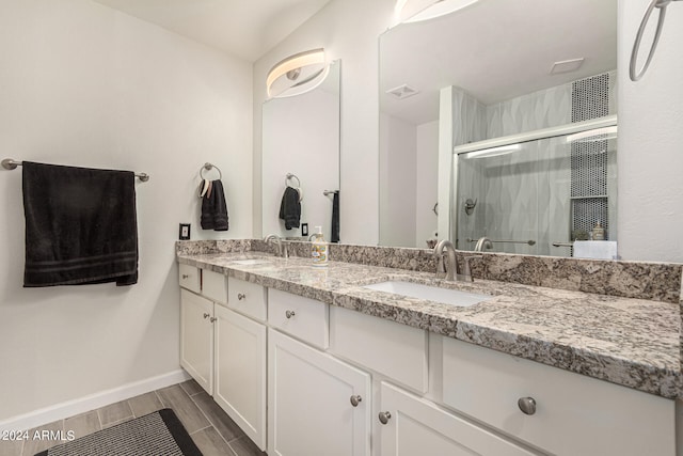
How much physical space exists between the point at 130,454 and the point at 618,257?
6.75 ft

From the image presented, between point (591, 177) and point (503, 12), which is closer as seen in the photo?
point (591, 177)

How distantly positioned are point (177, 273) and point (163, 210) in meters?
0.43

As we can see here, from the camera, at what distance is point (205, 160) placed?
7.40 ft

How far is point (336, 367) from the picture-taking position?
0.96 m

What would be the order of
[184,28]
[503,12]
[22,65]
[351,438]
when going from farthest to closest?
1. [184,28]
2. [22,65]
3. [503,12]
4. [351,438]

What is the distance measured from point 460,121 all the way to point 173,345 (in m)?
2.18

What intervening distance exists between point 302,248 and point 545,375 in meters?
1.57

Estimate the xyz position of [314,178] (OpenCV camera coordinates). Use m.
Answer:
(-0.17, -0.31, 1.99)

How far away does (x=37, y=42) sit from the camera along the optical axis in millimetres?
1657

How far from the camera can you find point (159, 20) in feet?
6.52

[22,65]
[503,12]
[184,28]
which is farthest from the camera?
[184,28]

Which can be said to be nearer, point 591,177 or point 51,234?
point 591,177

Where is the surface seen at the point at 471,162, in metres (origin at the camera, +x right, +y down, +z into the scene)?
(0.51, -0.25, 1.24)

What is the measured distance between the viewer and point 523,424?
1.91ft

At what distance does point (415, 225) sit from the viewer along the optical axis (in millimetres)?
1429

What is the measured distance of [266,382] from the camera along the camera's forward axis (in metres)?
1.28

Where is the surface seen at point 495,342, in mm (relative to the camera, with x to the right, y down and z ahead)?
(294, 218, 605)

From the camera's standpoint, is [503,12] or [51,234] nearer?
[503,12]

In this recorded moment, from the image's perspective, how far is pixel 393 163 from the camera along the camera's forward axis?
155 cm

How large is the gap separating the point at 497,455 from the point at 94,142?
91.0 inches

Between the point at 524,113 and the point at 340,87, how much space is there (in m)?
1.01

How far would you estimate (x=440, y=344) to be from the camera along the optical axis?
0.72m
